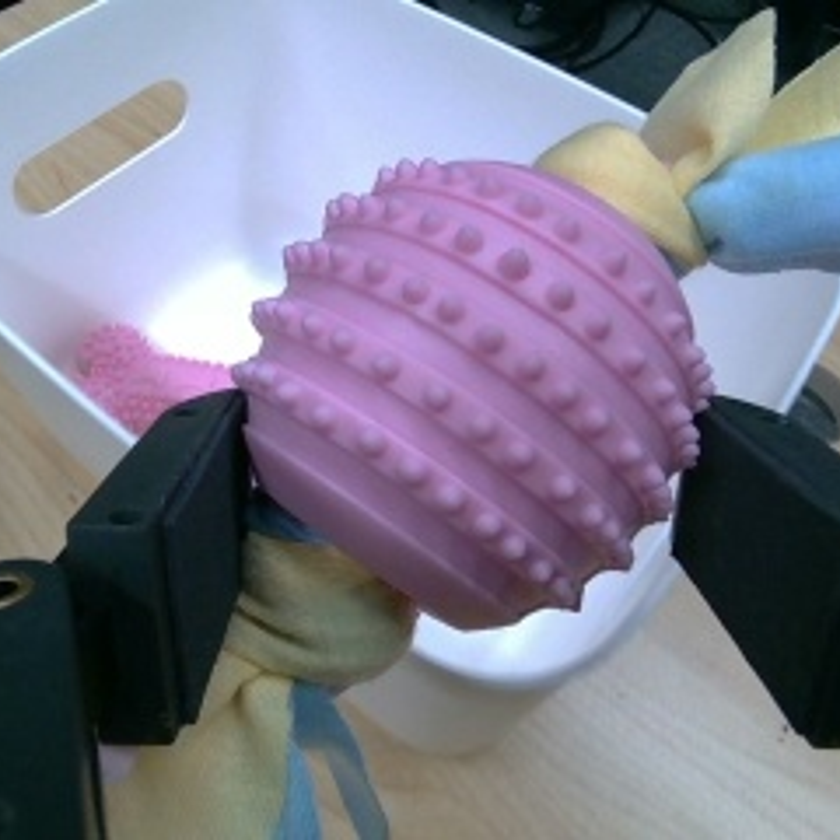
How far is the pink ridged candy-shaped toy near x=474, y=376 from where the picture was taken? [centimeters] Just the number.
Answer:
7.7
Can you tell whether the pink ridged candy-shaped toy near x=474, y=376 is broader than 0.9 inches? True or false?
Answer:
True
